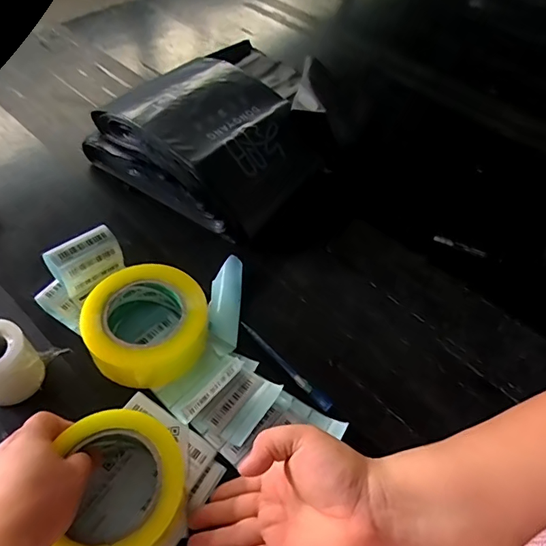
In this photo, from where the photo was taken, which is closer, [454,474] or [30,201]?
[454,474]

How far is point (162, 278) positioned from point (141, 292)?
3.2 cm

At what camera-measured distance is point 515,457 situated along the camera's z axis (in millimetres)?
290

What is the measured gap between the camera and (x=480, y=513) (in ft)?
0.904

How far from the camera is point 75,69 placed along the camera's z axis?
0.841 m

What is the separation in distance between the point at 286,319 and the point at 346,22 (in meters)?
0.781

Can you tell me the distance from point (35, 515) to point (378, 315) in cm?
39.2

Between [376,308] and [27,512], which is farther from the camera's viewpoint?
[376,308]

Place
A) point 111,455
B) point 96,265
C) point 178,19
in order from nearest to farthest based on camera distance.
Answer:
point 111,455 → point 96,265 → point 178,19

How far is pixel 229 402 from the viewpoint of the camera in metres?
0.447

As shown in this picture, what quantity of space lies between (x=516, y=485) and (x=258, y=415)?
0.751 ft

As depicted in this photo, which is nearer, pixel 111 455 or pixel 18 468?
pixel 18 468

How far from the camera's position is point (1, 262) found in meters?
0.547

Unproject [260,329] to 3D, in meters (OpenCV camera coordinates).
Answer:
(-0.014, 0.063, 0.511)

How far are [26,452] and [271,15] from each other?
3.525ft

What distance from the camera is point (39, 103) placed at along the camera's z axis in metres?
0.762

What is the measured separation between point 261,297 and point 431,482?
292 mm

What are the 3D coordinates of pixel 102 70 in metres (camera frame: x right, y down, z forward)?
(-0.321, -0.382, 0.852)

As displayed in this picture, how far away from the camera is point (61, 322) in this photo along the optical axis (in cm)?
50.6

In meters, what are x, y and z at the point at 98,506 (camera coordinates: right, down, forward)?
(-0.147, 0.197, 0.382)

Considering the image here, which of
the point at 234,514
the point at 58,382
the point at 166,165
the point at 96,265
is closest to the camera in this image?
the point at 234,514

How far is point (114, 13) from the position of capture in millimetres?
1017

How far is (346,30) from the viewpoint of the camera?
1002mm
